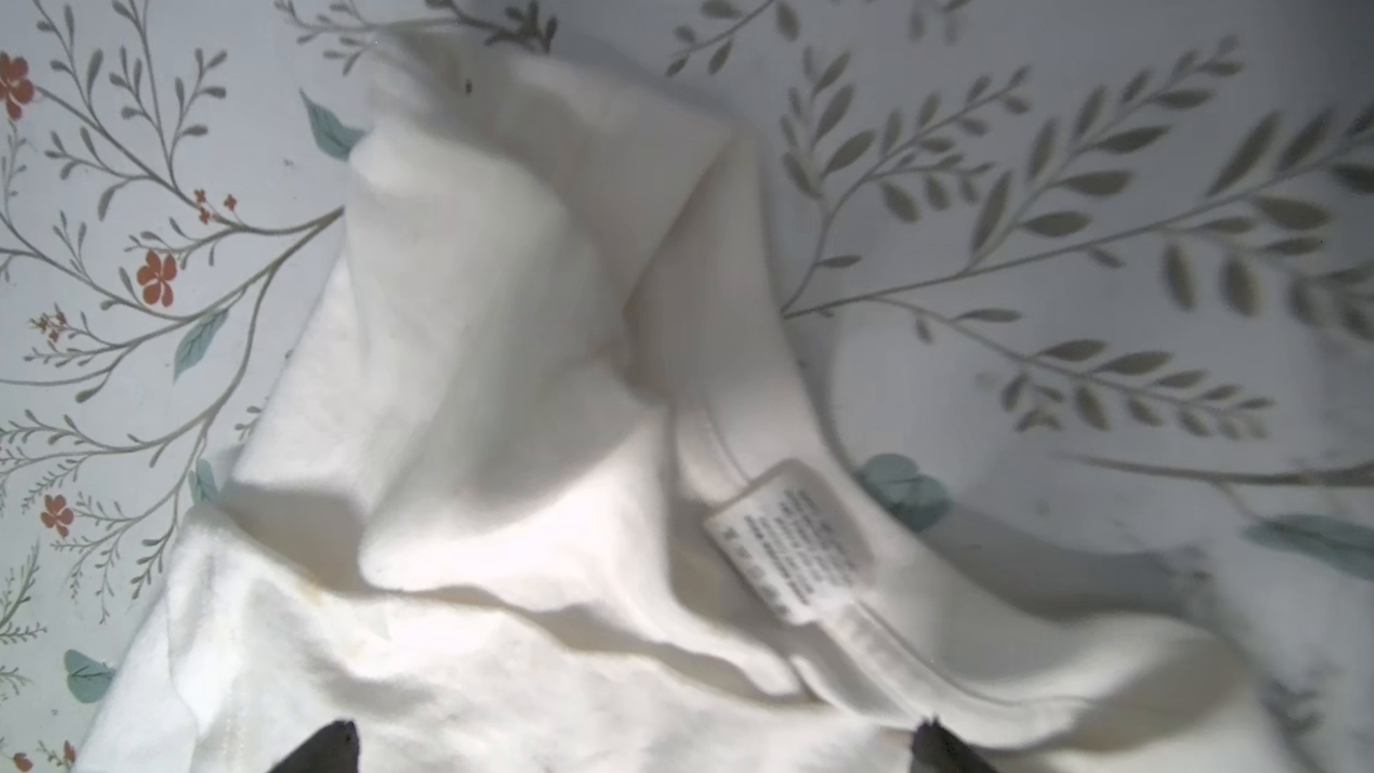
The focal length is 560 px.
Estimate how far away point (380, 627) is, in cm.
13.9
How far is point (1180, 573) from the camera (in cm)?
10.6
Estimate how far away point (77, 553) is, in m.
0.187
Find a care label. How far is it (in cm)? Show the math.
Position in the image: (789, 539)
Endpoints: (748, 487), (840, 604)
Apparent size = sqrt((840 - 748)^2 + (604 - 487)^2) = 149 px
True size: about 3.2 cm
Distance from the camera = focal length * true size / apparent size = 560 * 3.2 / 149 = 12.0 cm
